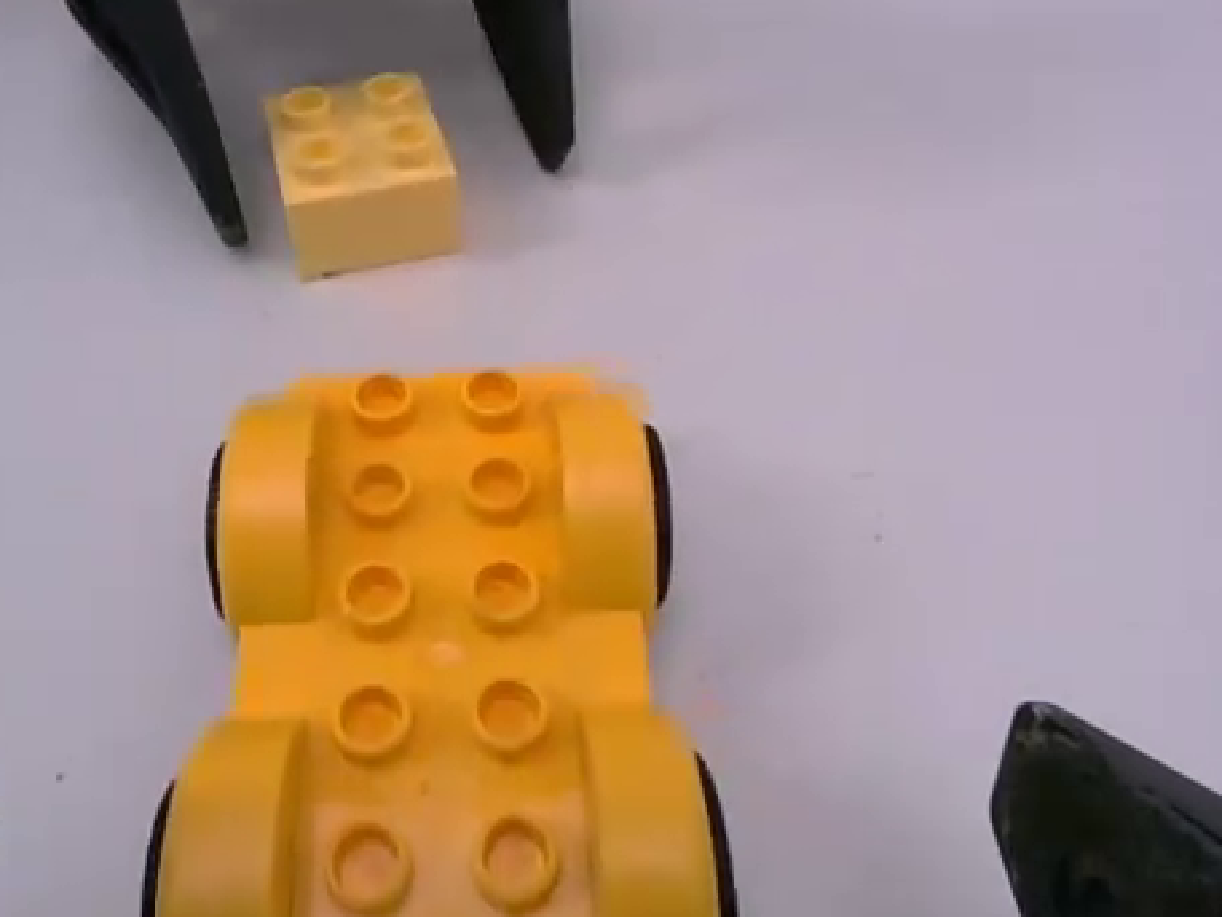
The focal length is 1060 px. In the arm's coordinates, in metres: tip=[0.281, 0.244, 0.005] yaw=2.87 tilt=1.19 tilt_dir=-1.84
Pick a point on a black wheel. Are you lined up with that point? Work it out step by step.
Black wheel: at (711, 800)
Where the gripper would land, going straight down: (490, 850)
Gap right in the image ≈ 0.023 m
Gap up in the image ≈ 0.005 m
Image right, in the arm's axes = (cos(yaw), sin(yaw)) = (cos(2.87), sin(2.87)) = (-0.963, 0.268)
Image up, in the arm's axes = (-sin(yaw), cos(yaw)) = (-0.268, -0.963)
Move = gap right · image right + gap up · image up = 0.023 · (-0.963, 0.268) + 0.005 · (-0.268, -0.963) = (-0.023, 0.001) m
Target = tip + move = (0.281, 0.244) + (-0.023, 0.001) = (0.258, 0.245) m
Length of the move = √((-0.023)² + 0.001²) = 0.023 m
Lined up (within 0.02 m)? 0.023 ≥ 0.02, so no
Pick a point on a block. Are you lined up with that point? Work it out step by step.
Block: at (365, 172)
Where the gripper would land, going straight down: (490, 850)
Gap right in the image ≈ -0.022 m
Gap up in the image ≈ 0.120 m
Image right, in the arm's axes = (cos(yaw), sin(yaw)) = (cos(2.87), sin(2.87)) = (-0.963, 0.268)
Image up, in the arm's axes = (-sin(yaw), cos(yaw)) = (-0.268, -0.963)
Move = gap right · image right + gap up · image up = -0.022 · (-0.963, 0.268) + 0.120 · (-0.268, -0.963) = (-0.011, -0.121) m
Target = tip + move = (0.281, 0.244) + (-0.011, -0.121) = (0.270, 0.123) m
Length of the move = √((-0.011)² + (-0.121)²) = 0.121 m
Lined up (within 0.02 m)? 0.121 ≥ 0.02, so no
